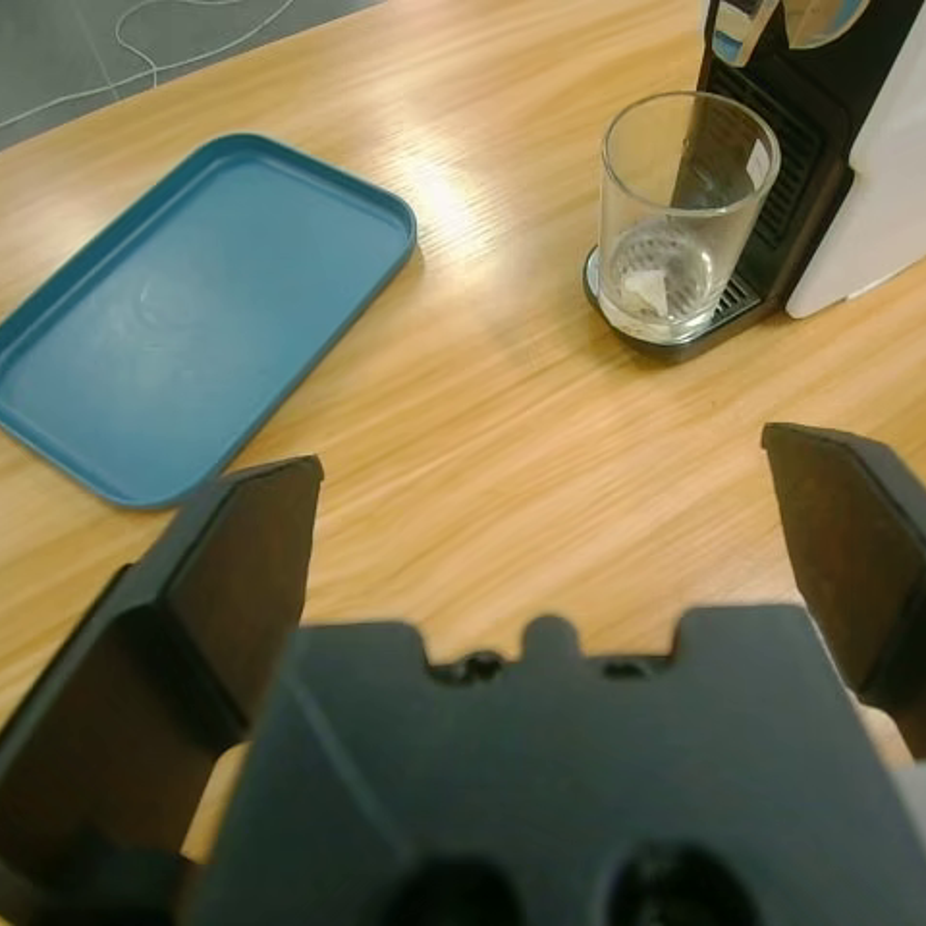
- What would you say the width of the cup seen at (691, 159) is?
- 6.8 centimeters.
